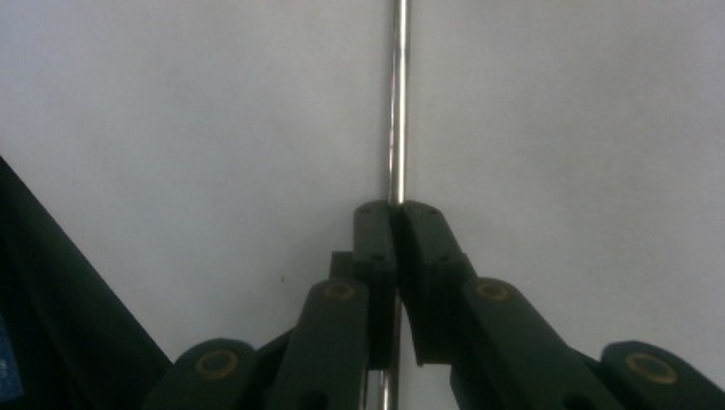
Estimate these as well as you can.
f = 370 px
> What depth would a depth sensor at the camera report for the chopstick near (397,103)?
Somewhere near 0.102 m.
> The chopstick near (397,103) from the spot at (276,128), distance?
Roughly 0.034 m.
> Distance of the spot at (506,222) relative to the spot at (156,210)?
It comes to 0.102 m.
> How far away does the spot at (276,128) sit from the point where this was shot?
It's roughly 0.103 m from the lens.
